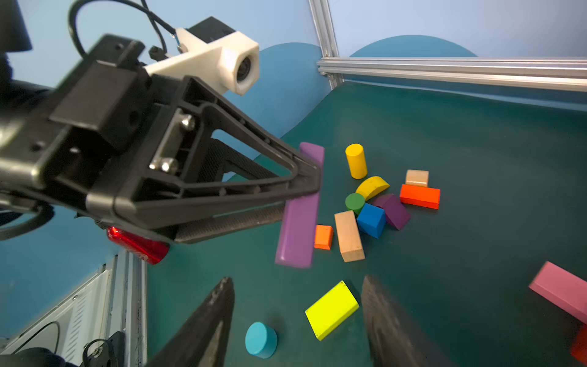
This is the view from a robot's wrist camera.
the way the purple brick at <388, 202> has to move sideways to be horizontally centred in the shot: left.
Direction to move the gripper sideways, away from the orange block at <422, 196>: left.
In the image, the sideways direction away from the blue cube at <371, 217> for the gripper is left.
